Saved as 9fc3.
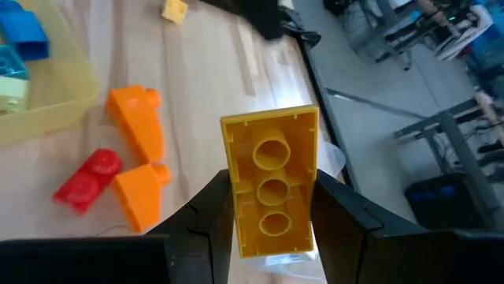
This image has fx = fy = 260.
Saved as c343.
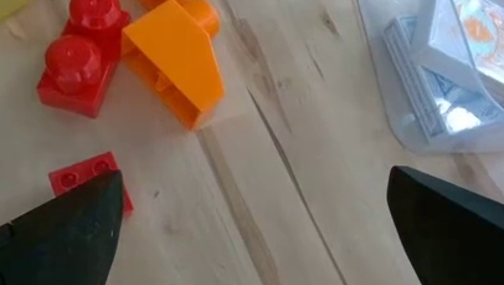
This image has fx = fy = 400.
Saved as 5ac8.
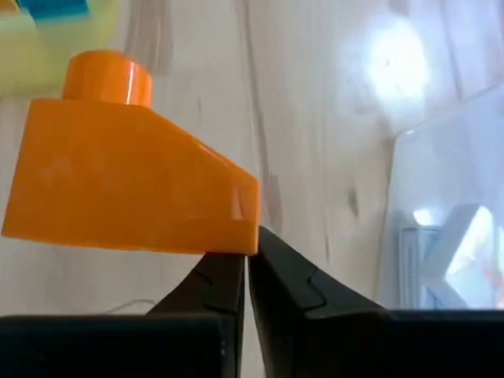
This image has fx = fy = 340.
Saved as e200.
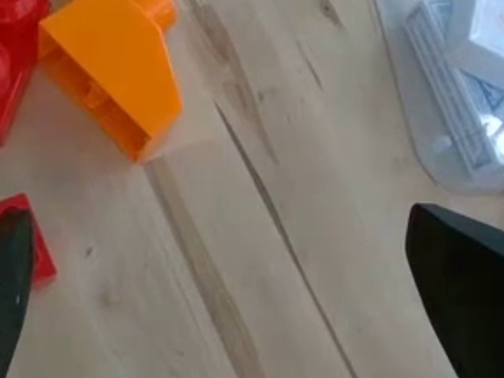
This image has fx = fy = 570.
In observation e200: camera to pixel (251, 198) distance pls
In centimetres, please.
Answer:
Roughly 25.1cm.
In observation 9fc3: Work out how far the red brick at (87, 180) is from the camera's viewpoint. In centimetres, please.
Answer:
That's 23.6cm.
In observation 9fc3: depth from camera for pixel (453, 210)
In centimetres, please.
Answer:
Roughly 232.3cm.
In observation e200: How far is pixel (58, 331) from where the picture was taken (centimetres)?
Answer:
About 20.7cm.
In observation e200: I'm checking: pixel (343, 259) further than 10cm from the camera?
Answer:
yes
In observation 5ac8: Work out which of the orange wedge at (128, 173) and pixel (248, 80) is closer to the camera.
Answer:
It's the orange wedge at (128, 173).
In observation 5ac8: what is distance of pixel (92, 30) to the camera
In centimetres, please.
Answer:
Looks like 18.5cm.
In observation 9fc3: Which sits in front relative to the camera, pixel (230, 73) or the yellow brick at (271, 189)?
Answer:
That would be the yellow brick at (271, 189).
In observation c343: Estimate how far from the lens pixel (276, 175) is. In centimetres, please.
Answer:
Maybe 24.6cm.
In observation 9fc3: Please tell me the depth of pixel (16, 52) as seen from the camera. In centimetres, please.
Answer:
Looks like 26.0cm.
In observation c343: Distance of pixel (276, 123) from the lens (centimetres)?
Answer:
25.7cm.
